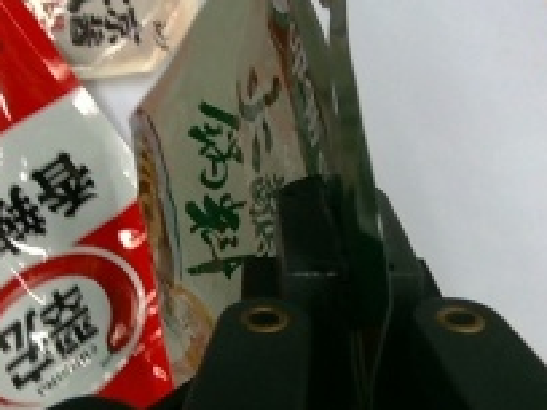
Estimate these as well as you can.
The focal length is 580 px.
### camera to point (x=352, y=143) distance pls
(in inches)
3.4

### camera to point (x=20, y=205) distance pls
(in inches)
10.1

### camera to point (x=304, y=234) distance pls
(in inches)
3.5

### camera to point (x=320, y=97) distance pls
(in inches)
3.7

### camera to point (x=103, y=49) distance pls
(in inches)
11.2

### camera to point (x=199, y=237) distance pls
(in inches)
6.8

